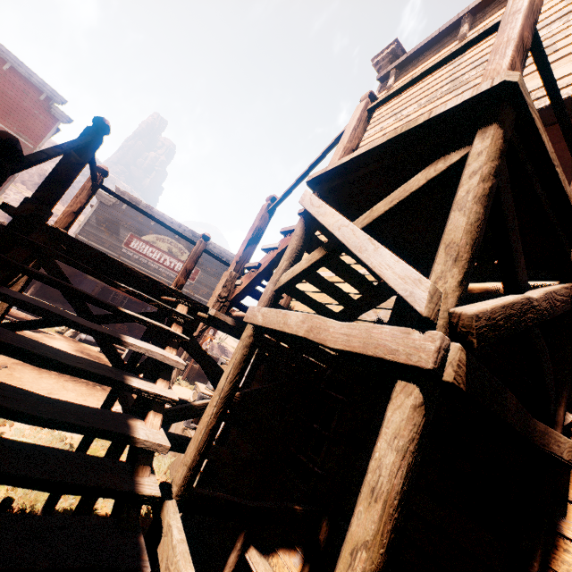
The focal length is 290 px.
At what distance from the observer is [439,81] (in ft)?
18.8

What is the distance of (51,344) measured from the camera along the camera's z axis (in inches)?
471

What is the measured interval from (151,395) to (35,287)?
17.8m

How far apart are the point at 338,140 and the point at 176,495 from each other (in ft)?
11.5

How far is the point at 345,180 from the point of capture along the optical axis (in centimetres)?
240

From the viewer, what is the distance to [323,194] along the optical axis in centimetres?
265

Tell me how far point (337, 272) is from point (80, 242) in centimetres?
264

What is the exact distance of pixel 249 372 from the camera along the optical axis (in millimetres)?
5234

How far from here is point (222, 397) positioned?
7.04 feet

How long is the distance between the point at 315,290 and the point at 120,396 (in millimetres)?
3487

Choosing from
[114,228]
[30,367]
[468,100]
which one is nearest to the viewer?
[468,100]

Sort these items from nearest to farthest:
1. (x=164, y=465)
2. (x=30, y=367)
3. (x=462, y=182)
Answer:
1. (x=462, y=182)
2. (x=164, y=465)
3. (x=30, y=367)

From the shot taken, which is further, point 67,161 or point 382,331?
point 67,161

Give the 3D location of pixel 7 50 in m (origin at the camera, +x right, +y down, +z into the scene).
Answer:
(-16.38, -13.86, 16.83)

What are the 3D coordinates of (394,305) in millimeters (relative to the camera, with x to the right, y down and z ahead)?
(1304, 231, 3436)

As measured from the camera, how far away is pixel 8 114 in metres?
17.5

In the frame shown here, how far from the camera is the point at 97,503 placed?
4.52 metres

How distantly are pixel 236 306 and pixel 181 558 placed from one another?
245 cm

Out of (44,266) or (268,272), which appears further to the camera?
(44,266)

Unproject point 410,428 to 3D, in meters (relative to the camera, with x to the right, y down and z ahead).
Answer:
(0.45, 0.52, 1.04)

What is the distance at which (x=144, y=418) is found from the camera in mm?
2109

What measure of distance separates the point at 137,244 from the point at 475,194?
20.6 metres

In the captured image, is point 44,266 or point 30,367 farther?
point 30,367
